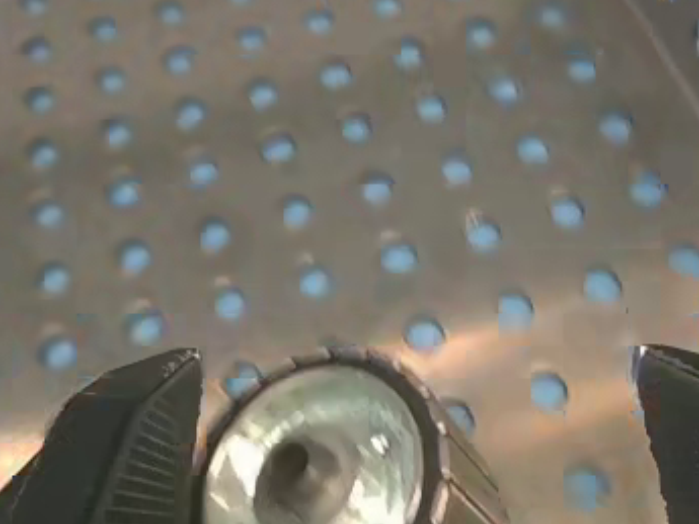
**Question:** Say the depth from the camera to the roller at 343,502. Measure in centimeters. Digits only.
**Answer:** 10.3

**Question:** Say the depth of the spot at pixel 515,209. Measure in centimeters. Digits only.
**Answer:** 16.3

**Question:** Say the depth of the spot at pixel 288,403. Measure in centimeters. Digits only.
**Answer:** 11.1

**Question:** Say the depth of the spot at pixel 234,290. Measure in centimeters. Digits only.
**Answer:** 16.1

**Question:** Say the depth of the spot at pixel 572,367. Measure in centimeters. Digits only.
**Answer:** 14.5

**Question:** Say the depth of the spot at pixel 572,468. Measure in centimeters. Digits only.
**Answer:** 13.6

